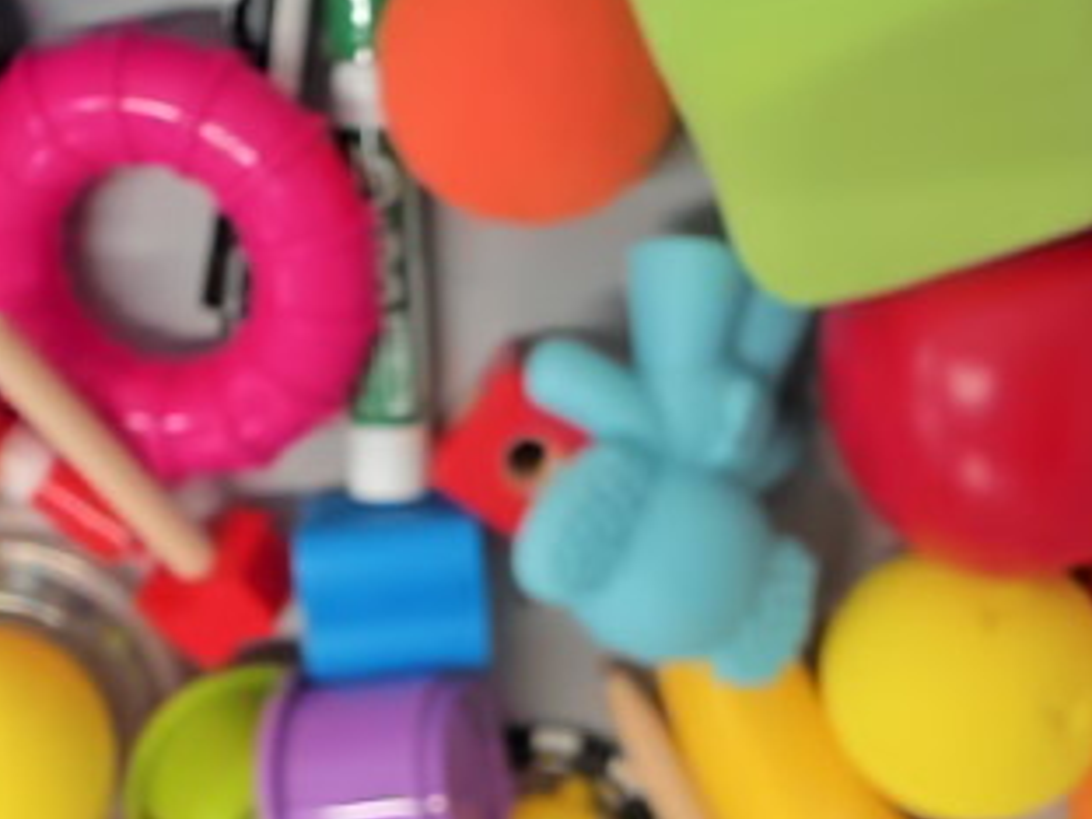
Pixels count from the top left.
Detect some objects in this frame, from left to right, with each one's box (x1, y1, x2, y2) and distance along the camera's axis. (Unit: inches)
- blue block: [290, 497, 494, 682]; 15.2 in
- light blue animal toy: [514, 234, 819, 686]; 14.1 in

